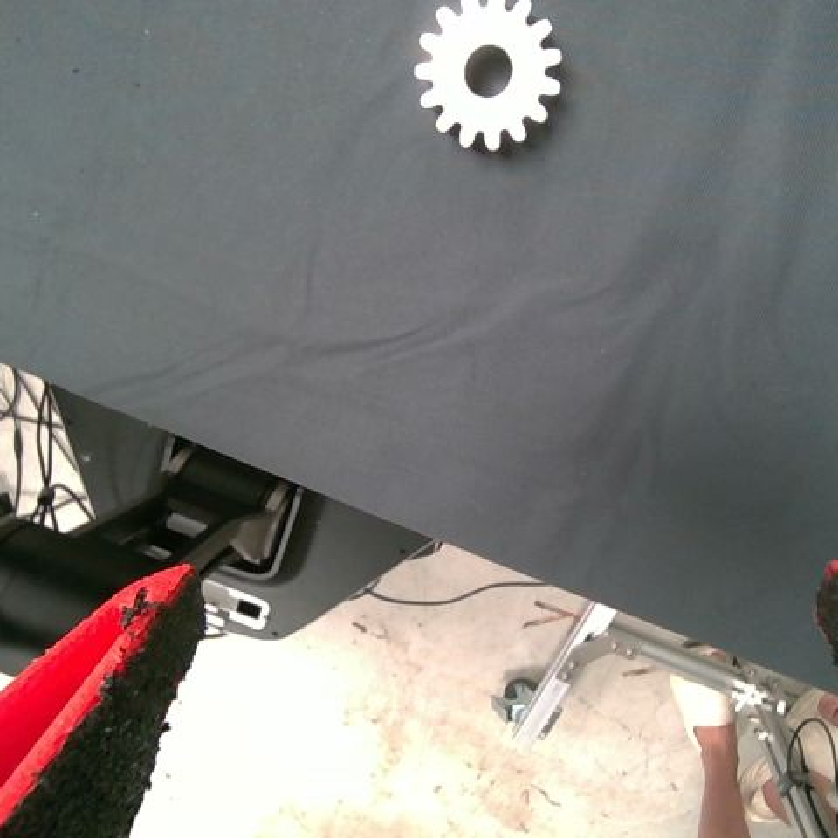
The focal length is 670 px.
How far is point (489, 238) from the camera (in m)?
0.274
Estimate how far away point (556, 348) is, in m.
0.287
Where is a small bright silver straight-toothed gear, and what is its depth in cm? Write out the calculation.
Pixel: (491, 25)
Opposite edges: (416, 75), (549, 75)
Span in the image = 549 - 416 = 133 px
Real span ≈ 4.6 cm
Depth = focal length * real span / span in the image = 670 * 4.6 / 133 = 23.2 cm
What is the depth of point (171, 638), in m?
0.088
